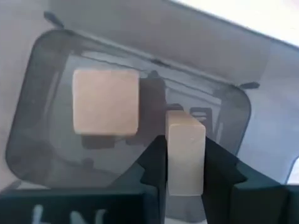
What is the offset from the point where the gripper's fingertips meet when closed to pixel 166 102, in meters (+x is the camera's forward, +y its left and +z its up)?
(0.043, 0.003, 0.025)

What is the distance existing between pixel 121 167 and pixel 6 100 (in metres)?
0.09

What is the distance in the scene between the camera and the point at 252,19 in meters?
0.15

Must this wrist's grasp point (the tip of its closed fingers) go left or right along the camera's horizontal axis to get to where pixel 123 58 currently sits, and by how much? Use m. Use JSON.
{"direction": "left", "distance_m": 0.035}

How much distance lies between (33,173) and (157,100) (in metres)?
0.11

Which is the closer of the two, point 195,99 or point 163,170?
point 163,170

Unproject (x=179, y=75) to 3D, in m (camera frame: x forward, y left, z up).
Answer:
(0.150, -0.022, 0.027)

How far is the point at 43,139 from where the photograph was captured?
0.496ft

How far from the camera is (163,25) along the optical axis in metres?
0.14

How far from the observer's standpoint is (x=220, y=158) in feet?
0.25

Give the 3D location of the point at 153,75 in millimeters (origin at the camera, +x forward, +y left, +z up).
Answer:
(149, -3, 27)

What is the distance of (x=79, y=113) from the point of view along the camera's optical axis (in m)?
0.09

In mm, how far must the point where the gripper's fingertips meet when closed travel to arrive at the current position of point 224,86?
72

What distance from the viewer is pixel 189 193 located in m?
0.08

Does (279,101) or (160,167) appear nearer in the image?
(160,167)

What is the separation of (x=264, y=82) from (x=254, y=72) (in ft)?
0.04

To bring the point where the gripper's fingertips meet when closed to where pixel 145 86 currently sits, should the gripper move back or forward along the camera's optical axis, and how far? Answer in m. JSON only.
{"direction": "forward", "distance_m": 0.041}

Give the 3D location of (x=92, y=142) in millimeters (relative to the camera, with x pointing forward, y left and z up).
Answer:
(152, 42, -23)

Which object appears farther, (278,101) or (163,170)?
(278,101)

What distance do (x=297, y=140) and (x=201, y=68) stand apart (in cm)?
10.2

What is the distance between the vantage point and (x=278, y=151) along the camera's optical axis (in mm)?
161

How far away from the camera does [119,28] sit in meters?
0.14

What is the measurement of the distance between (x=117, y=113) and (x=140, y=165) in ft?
0.10

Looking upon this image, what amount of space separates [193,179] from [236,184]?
28 millimetres

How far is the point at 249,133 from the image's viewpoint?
0.16m
